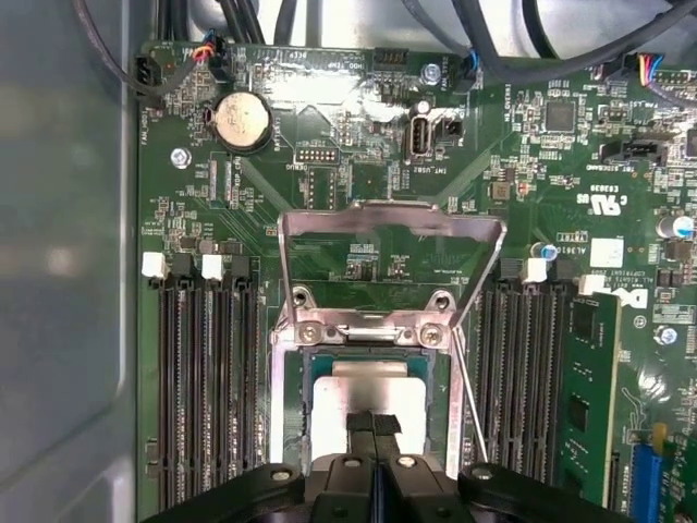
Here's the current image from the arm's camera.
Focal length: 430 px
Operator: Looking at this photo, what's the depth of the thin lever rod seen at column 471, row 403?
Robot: Approx. 17.5cm.
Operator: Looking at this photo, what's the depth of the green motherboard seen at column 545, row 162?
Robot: Approx. 17.2cm.
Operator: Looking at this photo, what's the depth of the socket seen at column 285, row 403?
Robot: Approx. 17.2cm.
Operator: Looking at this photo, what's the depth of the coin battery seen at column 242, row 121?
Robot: Approx. 16.1cm.
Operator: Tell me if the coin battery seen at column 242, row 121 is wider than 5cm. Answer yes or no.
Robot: No.
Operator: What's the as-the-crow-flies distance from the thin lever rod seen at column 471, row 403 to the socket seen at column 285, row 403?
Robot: Approx. 7.5cm.
